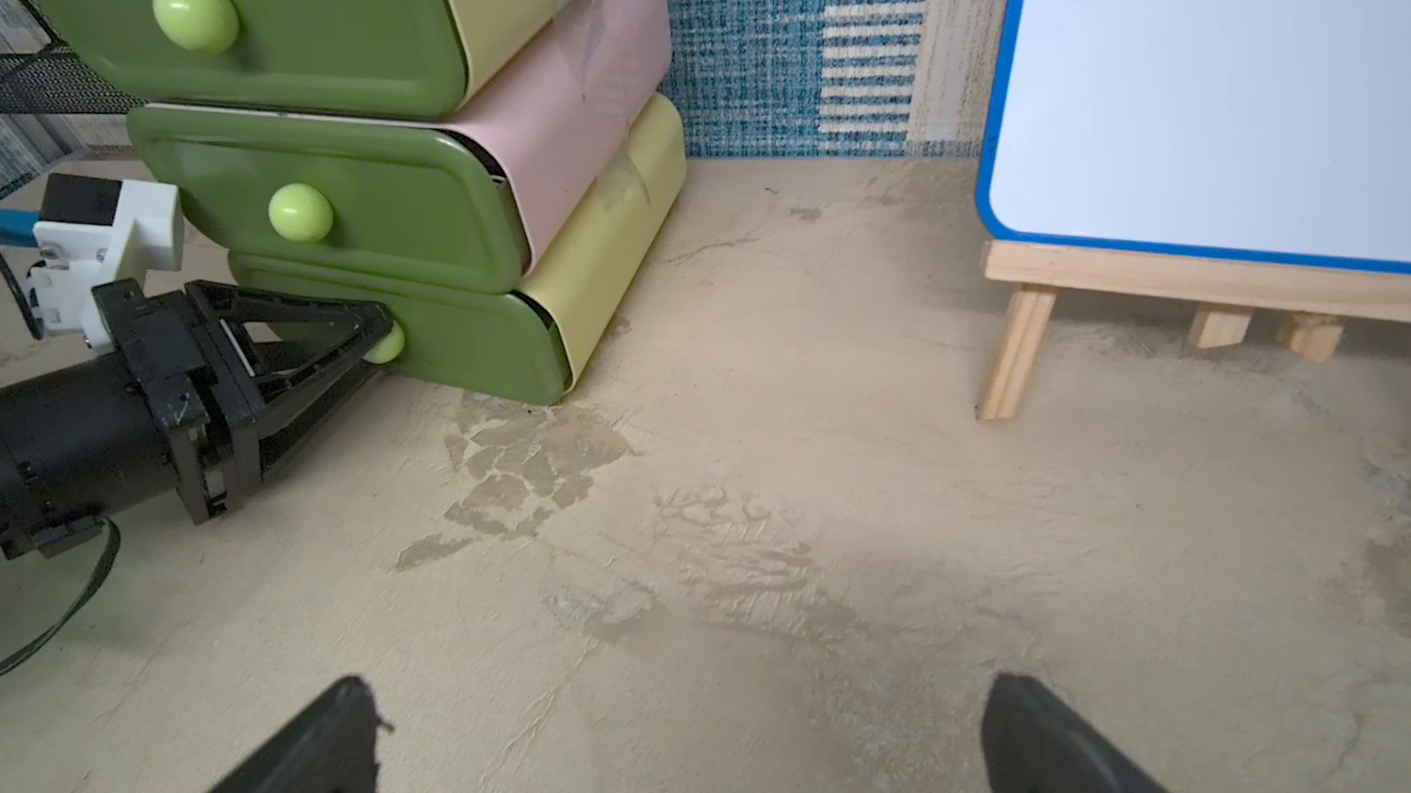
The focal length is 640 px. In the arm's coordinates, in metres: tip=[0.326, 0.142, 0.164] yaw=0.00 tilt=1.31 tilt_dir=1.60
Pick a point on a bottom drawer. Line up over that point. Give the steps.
Bottom drawer: at (464, 345)
Where the gripper would land: below the picture
Offset right in the picture ≈ -0.128 m
Offset up in the picture ≈ 0.213 m
Picture right, in the arm's axes = (cos(yaw), sin(yaw)) = (cos(0.00), sin(0.00)) = (1.000, 0.000)
Picture up, in the arm's axes = (-sin(yaw), cos(yaw)) = (0.000, 1.000)
Move = offset right · picture right + offset up · picture up = -0.128 · (1.000, 0.000) + 0.213 · (0.000, 1.000) = (-0.128, 0.213) m
Goal = tip + move = (0.326, 0.142) + (-0.128, 0.213) = (0.198, 0.355) m
Length of the move = √((-0.128)² + 0.213²) = 0.249 m
Lined up before moving (within 0.02 m)? 0.249 ≥ 0.02, so no
